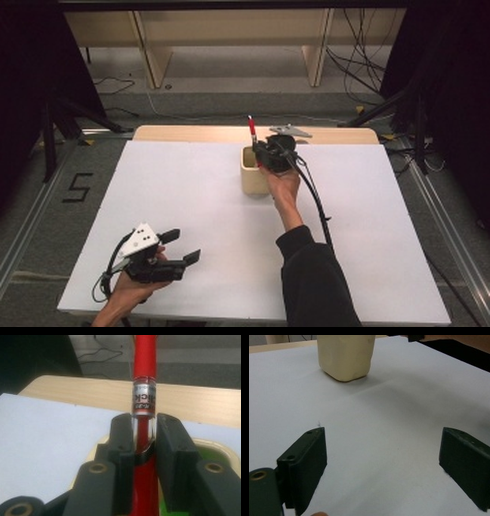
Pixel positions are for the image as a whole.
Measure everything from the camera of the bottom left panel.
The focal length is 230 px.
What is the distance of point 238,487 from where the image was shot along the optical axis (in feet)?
0.20

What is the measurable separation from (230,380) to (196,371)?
0.725 ft

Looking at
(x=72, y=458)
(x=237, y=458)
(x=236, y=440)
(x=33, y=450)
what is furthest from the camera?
(x=33, y=450)

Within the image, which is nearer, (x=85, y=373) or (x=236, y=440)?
(x=236, y=440)

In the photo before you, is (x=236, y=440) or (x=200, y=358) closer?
(x=236, y=440)

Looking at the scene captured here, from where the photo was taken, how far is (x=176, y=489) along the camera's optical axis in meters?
0.08

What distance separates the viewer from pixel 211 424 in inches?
11.76

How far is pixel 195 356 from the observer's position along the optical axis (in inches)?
62.34

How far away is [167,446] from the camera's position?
8.1 centimetres

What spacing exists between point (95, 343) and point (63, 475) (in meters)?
2.06

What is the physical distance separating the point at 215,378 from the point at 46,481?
1.34 meters

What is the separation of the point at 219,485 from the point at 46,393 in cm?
44.5

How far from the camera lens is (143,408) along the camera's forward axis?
94 millimetres

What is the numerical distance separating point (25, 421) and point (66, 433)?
0.10 m

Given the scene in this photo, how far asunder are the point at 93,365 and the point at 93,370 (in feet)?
0.26

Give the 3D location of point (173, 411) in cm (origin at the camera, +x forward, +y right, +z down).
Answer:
(33.2, 7.8, -2.0)

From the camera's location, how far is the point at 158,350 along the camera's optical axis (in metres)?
1.77

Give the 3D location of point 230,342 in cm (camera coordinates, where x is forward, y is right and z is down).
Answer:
(160.1, 80.2, -60.5)

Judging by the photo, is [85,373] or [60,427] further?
[85,373]

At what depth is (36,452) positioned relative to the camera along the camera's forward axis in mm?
317

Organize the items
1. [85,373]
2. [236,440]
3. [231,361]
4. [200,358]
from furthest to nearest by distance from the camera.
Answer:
[85,373] → [200,358] → [231,361] → [236,440]

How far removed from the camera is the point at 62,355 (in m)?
1.40

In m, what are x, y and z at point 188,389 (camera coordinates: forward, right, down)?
(0.361, 0.111, -0.059)
